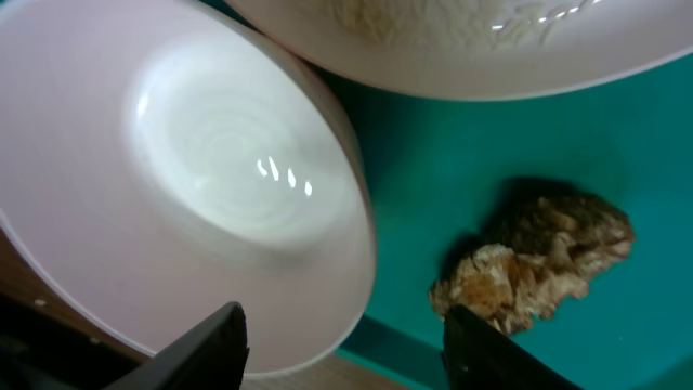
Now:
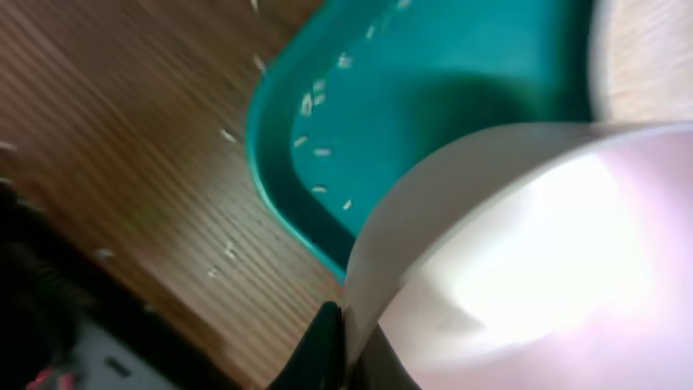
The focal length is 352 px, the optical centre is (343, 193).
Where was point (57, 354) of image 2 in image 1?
out of view
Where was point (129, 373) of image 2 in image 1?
out of view
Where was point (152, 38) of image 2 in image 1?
out of view
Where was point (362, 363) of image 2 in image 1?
on the gripper
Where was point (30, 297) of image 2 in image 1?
out of view
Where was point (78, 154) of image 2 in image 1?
out of view
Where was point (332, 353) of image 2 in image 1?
on the gripper
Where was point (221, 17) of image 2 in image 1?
out of view
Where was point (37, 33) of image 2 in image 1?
out of view
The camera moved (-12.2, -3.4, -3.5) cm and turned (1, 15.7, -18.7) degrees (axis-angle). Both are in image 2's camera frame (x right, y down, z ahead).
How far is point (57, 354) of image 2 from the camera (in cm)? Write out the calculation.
In image 1: out of view, so can't triangulate
Depth ≈ 18.4 cm
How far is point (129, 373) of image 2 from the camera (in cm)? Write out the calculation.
In image 1: out of view, so can't triangulate
Depth ≈ 18.9 cm
